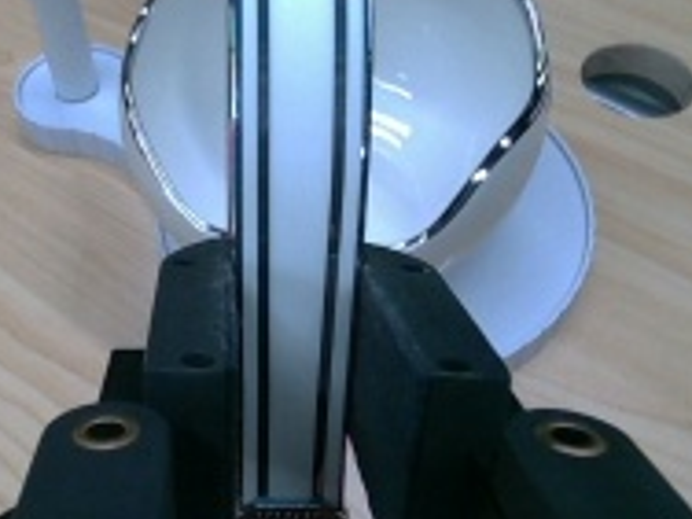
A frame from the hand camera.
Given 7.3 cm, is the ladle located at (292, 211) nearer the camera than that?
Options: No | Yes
No
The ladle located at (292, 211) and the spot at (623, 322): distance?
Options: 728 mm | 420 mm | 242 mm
242 mm
